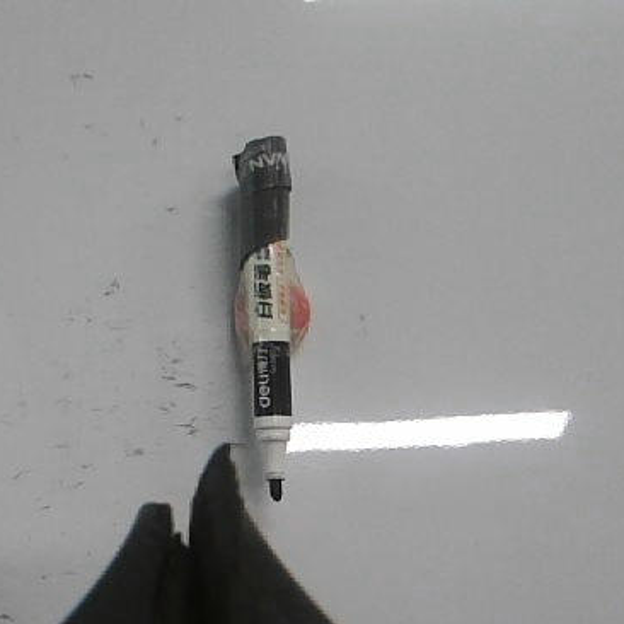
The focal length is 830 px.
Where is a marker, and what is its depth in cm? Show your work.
Pixel: (271, 302)
Endpoints: (270, 137), (273, 498)
Size in pixels = √((273 − 270)² + (498 − 137)²) = 361 px
Actual size ≈ 13.6 cm
Distance from the camera = focal length × actual size ÷ size in pixels = 830 × 13.6 ÷ 361 = 31.3 cm
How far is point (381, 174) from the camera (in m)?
0.343
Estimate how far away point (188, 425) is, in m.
0.331
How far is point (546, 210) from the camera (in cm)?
33.8
